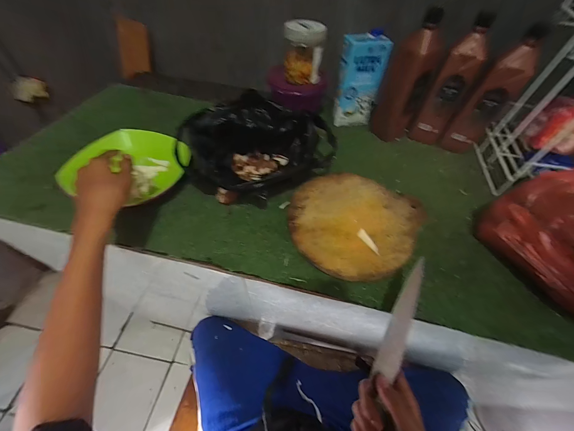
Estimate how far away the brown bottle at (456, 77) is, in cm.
58.2
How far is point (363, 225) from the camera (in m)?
0.464
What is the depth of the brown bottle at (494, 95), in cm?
57.1
